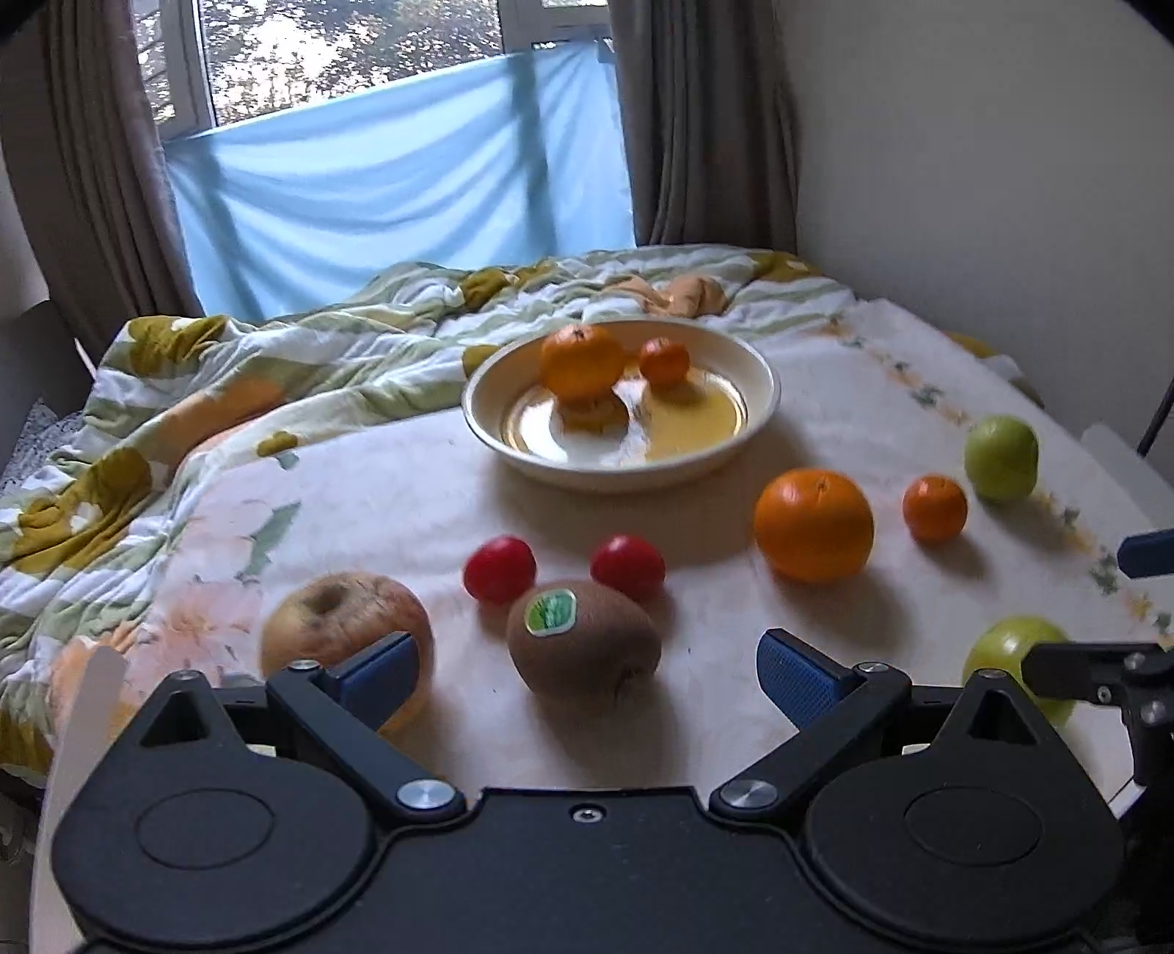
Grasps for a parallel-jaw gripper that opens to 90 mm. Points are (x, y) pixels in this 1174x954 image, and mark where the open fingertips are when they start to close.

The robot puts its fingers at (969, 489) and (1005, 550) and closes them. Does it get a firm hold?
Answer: No

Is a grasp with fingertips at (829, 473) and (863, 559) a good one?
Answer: No

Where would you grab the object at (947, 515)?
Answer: [[911, 478], [953, 571]]

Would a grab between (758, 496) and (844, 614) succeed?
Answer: Yes

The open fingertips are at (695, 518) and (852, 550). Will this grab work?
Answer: No

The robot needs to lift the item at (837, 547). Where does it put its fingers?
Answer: [[731, 526], [887, 567]]

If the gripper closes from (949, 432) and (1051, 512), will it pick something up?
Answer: Yes

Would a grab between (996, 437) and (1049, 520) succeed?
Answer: Yes

